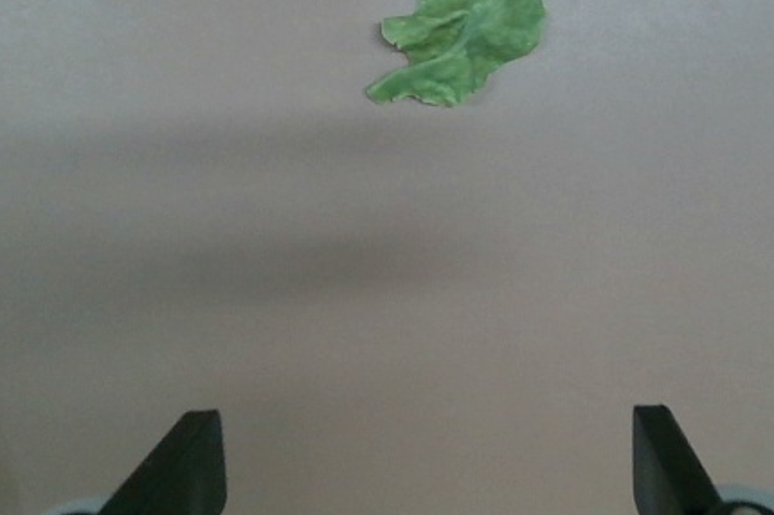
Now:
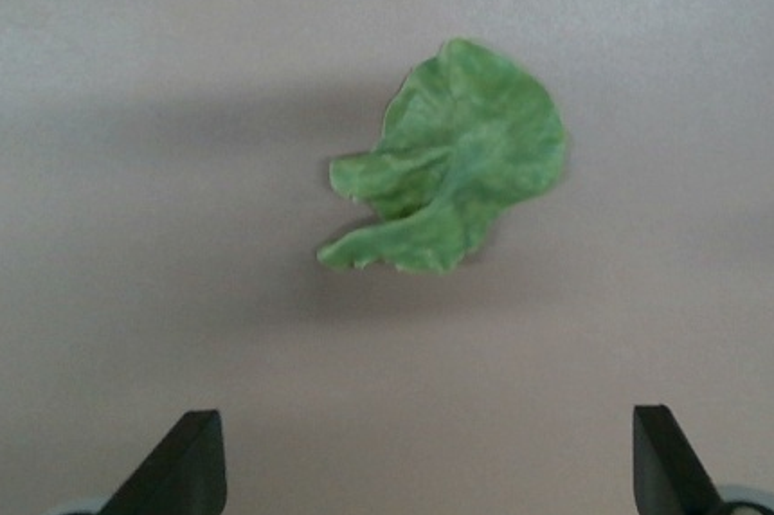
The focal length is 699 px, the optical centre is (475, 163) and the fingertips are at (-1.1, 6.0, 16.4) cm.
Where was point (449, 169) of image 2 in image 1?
[465, 26]
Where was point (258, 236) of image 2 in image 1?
[325, 76]
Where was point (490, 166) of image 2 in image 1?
[492, 26]
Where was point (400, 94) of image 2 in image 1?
out of view
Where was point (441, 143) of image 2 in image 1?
[460, 8]
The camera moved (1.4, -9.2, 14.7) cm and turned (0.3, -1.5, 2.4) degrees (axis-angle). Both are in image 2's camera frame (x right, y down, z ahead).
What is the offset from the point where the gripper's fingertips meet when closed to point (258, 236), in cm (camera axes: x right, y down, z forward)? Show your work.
Same point in image 1: (325, 76)
Lens distortion: small
Corrected for the turn = (325, 76) rotated by (-0.3, 1.5, -2.4) degrees = (341, 86)
Shift in y = 86 - 236 = -150 px
Pixels from centre = 86 - 163 = -77 px
Depth = (focal length · move down - pixels from centre · move ahead) / shift = (699 · (-9.2) - (-77) · 14.7) / (-150) = (-6430.8 - (-1131.9)) / (-150) = -5298.9 / (-150) = 35.3 cm
Right of the camera = (x - centre x) · depth / focal length = (258 - 475) · 35.3 / 699 = -11.0 cm
Down from the camera = (y - centre y) · depth / focal length = (236 - 163) · 35.3 / 699 = 3.7 cm
From the fingertips = (right, down, depth) - fingertips = (-11.0, 3.7, 35.3) - (-1.1, 6.0, 16.4) = (-9.9, -2.3, 18.9) cm
Between the fingers? no
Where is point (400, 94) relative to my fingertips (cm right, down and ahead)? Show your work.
Same point in image 1: out of view, so can't triangulate
Estimated depth ≈ 34.2 cm
Right of the camera = (x - centre x) · depth / focal length = (400 - 475) · 34.2 / 699 = -3.7 cm
Down from the camera = (y - centre y) · depth / focal length = (94 - 163) · 34.2 / 699 = -3.4 cm
From the fingertips = (right, down, depth) - fingertips = (-3.7, -3.4, 34.2) - (-1.1, 6.0, 16.4) = (-2.6, -9.4, 17.8) cm
Between the fingers? no
